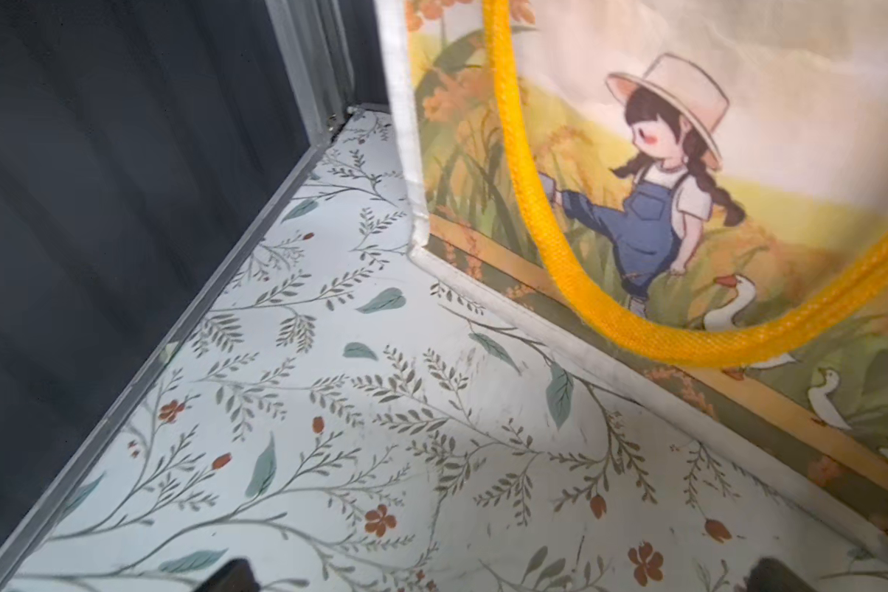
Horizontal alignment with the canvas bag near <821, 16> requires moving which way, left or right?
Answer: right
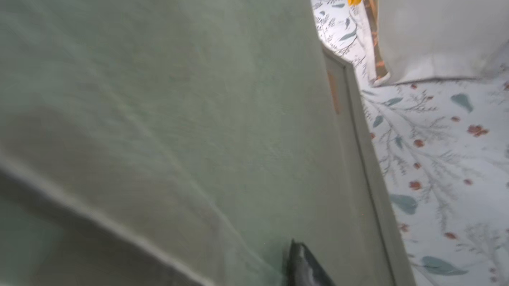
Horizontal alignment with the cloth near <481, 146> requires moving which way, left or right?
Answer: right
